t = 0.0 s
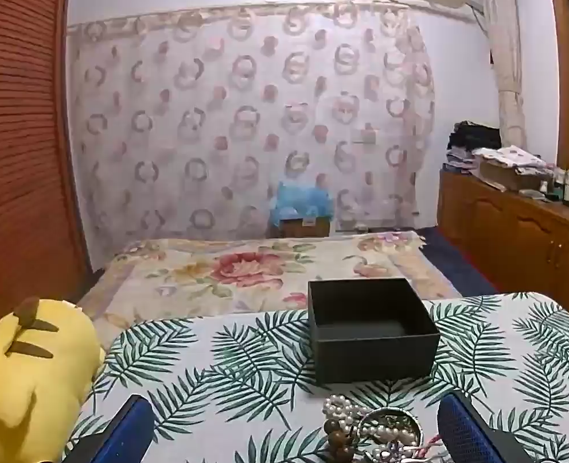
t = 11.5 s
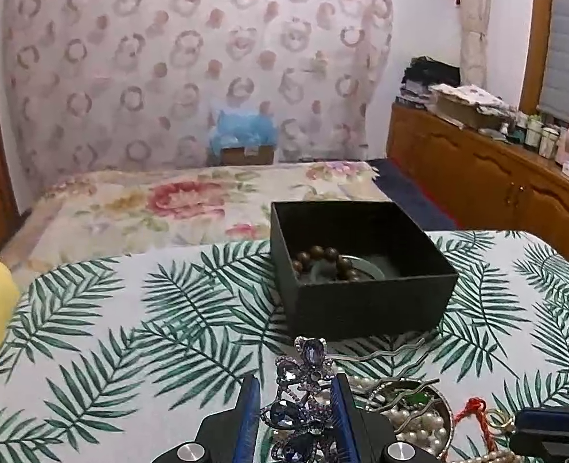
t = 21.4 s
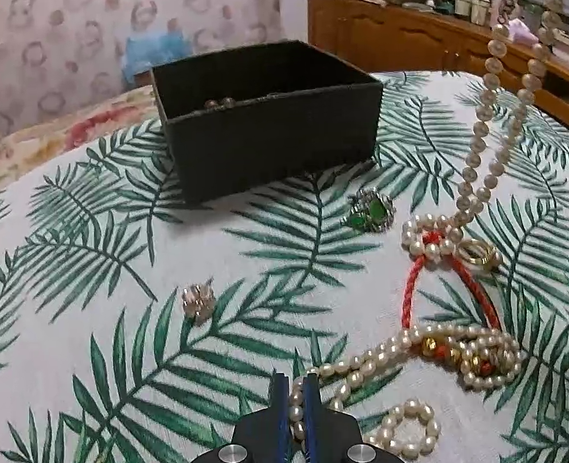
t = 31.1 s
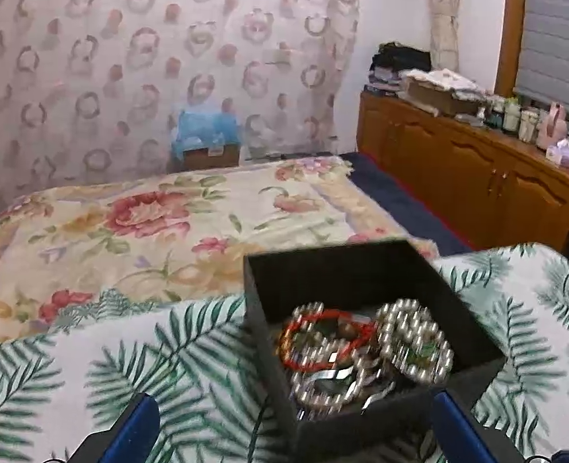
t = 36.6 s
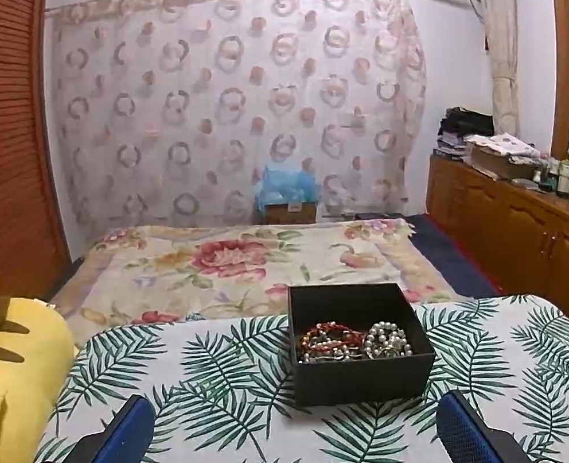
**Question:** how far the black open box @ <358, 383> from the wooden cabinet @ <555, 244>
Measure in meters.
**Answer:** Somewhere around 1.46 m.

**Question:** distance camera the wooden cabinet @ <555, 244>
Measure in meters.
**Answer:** Roughly 1.22 m from the viewpoint.

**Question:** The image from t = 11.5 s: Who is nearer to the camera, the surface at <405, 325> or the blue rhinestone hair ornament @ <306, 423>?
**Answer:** The blue rhinestone hair ornament @ <306, 423>.

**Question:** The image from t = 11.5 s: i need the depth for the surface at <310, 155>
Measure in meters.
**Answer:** Maybe 2.23 m.

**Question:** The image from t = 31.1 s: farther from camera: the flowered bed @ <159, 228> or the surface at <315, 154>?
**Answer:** I'd go with the surface at <315, 154>.

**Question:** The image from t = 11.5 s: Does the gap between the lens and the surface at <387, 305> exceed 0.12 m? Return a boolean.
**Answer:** true

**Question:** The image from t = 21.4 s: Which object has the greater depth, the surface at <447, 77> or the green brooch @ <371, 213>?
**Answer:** The surface at <447, 77>, by depth.

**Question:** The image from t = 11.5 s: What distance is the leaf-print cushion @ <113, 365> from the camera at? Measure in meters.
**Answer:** Somewhere near 0.22 m.

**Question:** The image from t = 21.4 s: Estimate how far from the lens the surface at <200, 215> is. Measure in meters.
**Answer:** 0.20 m.

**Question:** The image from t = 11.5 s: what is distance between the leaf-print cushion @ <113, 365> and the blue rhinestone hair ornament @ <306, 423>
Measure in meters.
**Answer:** roughly 0.18 m

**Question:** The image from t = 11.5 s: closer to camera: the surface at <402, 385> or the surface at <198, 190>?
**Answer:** That's the surface at <402, 385>.

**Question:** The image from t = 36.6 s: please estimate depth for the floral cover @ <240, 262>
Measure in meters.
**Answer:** Roughly 1.23 m.

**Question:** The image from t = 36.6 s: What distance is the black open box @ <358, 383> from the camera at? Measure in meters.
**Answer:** I'd say 0.29 m.

